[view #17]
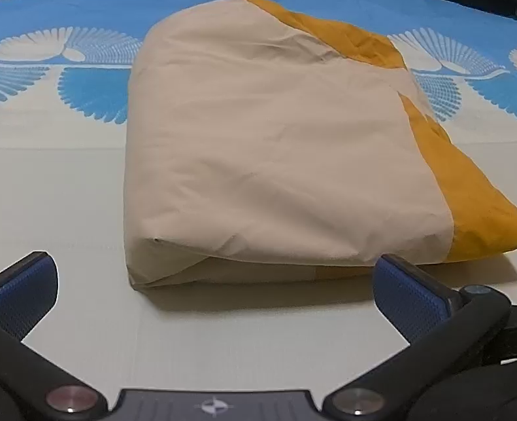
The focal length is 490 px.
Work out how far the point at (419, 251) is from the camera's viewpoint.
About 34.7 cm from the camera.
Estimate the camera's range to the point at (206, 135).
The depth is 37.4 cm.
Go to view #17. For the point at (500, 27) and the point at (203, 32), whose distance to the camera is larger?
The point at (500, 27), I'd say.
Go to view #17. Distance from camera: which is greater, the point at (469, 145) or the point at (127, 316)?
The point at (469, 145).
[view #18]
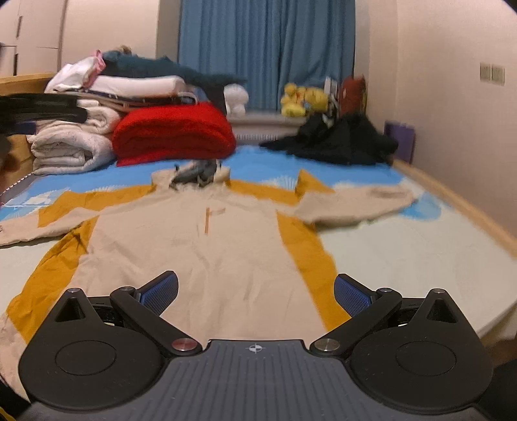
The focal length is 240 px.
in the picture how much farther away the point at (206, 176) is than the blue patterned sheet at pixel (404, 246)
Depth difference is 24.2 cm.
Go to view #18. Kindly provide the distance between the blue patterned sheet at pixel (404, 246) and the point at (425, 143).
About 117.9 cm.
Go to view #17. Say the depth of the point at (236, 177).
The depth is 34.7 cm.
